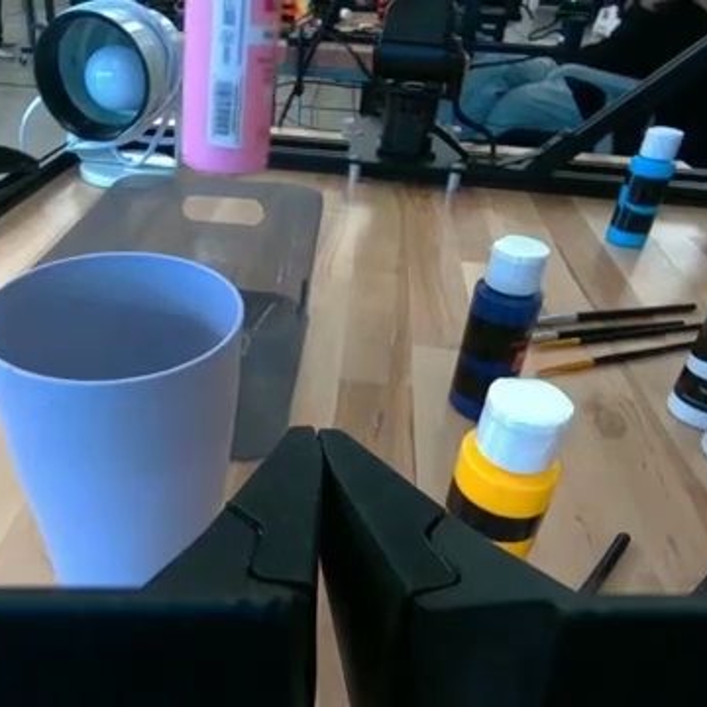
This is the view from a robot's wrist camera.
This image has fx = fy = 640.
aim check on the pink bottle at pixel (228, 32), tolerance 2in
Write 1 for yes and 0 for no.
0
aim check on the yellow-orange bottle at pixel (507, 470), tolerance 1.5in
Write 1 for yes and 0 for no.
0
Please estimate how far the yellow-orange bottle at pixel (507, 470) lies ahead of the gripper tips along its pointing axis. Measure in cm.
The yellow-orange bottle at pixel (507, 470): 8.6cm.
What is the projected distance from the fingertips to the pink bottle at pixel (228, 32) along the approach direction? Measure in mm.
That'd be 251mm.
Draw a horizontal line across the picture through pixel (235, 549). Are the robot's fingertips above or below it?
The robot's fingertips appear above pixel (235, 549) in the picture.
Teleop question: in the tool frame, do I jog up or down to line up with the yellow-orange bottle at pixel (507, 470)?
Move down.
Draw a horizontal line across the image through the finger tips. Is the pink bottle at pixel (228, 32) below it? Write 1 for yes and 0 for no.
0.
